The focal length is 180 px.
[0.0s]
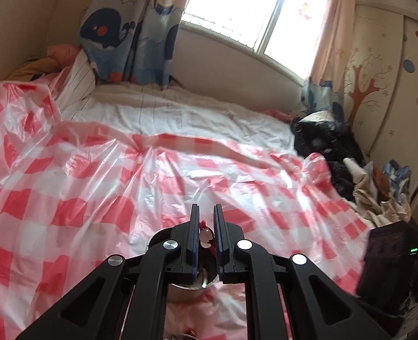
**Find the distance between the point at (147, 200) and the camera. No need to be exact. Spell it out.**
thirty centimetres

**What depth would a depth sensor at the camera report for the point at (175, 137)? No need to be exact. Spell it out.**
fifty-two centimetres

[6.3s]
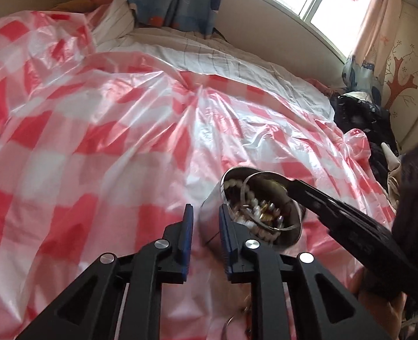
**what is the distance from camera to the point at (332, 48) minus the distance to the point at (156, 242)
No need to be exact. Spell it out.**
seventy-eight centimetres

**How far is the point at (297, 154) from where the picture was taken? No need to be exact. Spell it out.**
thirty-three centimetres

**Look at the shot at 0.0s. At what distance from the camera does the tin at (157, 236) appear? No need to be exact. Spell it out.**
twenty-one centimetres

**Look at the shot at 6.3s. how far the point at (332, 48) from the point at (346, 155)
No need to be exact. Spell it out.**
one hundred three centimetres

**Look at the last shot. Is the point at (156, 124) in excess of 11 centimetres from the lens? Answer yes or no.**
yes

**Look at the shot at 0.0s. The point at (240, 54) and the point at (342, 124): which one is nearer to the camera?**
the point at (342, 124)

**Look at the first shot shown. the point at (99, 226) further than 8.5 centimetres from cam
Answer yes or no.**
yes

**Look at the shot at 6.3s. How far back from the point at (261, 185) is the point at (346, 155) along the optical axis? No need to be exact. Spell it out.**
twenty-seven centimetres

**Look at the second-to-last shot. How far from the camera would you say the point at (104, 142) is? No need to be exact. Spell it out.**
thirty-seven centimetres

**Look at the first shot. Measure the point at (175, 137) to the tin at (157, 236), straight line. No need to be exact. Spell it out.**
thirty-six centimetres

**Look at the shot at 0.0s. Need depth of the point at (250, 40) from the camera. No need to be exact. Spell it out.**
one hundred ten centimetres

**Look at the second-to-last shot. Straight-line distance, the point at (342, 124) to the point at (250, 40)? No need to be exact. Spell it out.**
ninety-two centimetres

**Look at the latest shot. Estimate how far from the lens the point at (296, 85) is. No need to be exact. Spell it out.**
eighty centimetres

